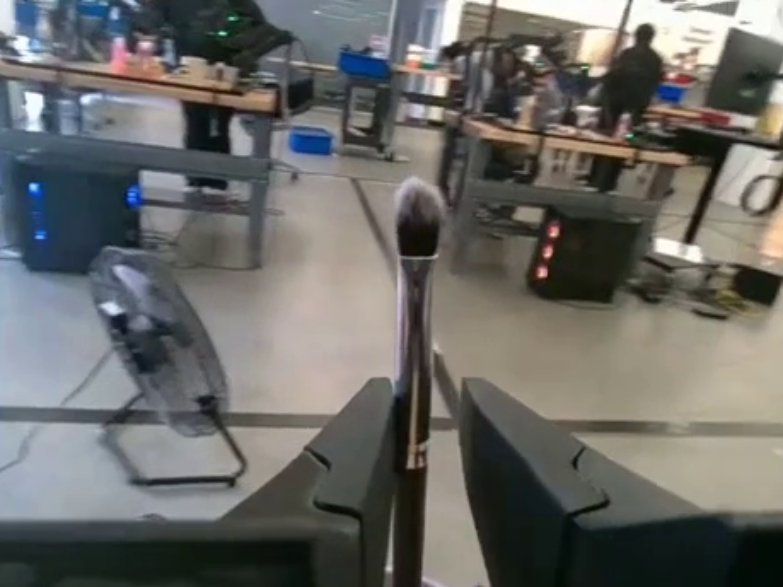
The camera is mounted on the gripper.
[INFO] sideways offset of the paintbrush @ [415, 302] from fingertips (centimeters; count right as positive): -0.5
[INFO] Up/down to aim the jaws at the paintbrush @ [415, 302] (camera frame): up
